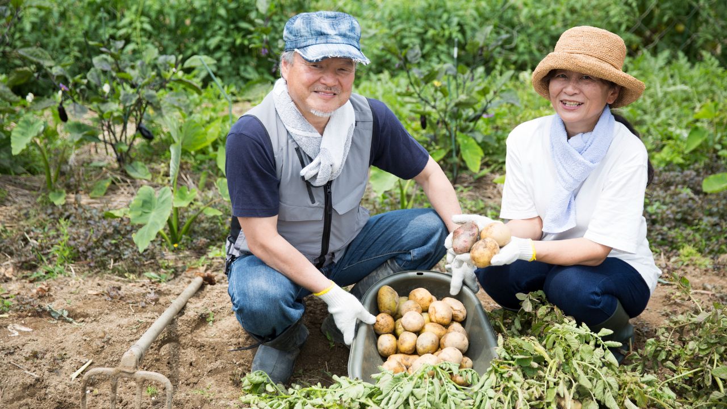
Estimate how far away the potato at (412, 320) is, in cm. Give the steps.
Edges: (400, 321), (424, 321)
Real span ≈ 8.6 cm
Span in pixels = 424 − 400 = 24 px
Focal length ≈ 590 px
Depth = focal length × real span ÷ span in pixels = 590 × 8.6 ÷ 24 = 211.4 cm
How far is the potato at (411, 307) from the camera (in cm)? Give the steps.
Edges: (398, 312), (421, 307)
Real span ≈ 8.9 cm
Span in pixels = √((421 − 398)² + (312 − 307)²) = 24 px
Depth = focal length × real span ÷ span in pixels = 590 × 8.9 ÷ 24 = 218.8 cm
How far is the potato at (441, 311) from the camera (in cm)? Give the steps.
Edges: (441, 300), (441, 325)
Real span ≈ 9.0 cm
Span in pixels = 325 − 300 = 25 px
Depth = focal length × real span ÷ span in pixels = 590 × 9.0 ÷ 25 = 212.4 cm
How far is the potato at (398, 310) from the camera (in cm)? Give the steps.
Edges: (404, 296), (397, 319)
Real span ≈ 9.1 cm
Span in pixels = √((404 − 397)² + (319 − 296)²) = 24 px
Depth = focal length × real span ÷ span in pixels = 590 × 9.1 ÷ 24 = 223.7 cm
